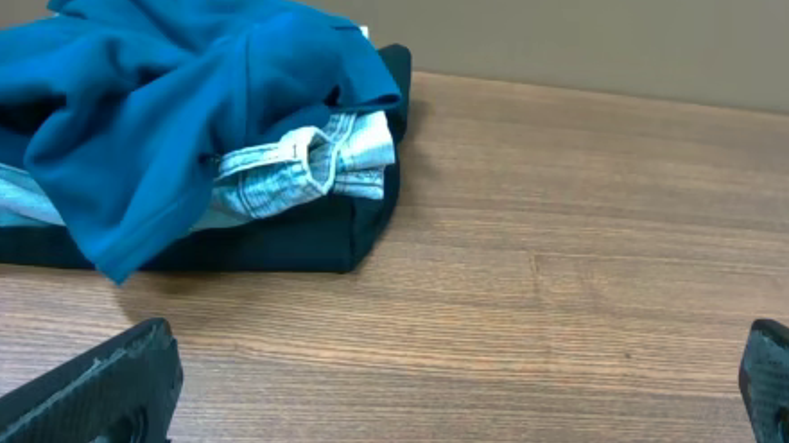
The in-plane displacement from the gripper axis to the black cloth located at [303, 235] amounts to 9.2 cm to the left and 12.3 cm down.
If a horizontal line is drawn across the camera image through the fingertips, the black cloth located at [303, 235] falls above it.
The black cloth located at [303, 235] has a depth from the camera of 33.4 cm.
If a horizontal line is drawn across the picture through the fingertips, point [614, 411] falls below it.
